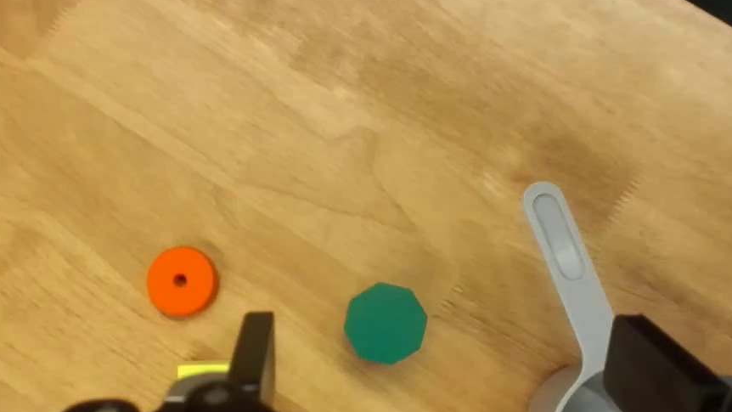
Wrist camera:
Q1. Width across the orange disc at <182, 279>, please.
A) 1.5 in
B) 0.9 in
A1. A) 1.5 in

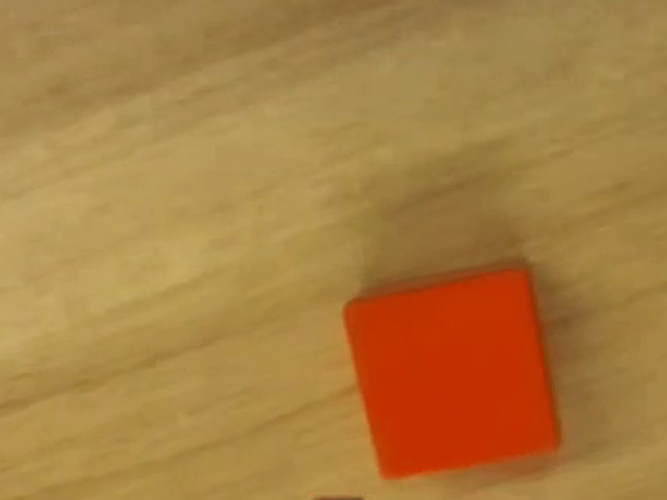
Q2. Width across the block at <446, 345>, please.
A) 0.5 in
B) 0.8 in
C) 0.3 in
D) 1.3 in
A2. D) 1.3 in

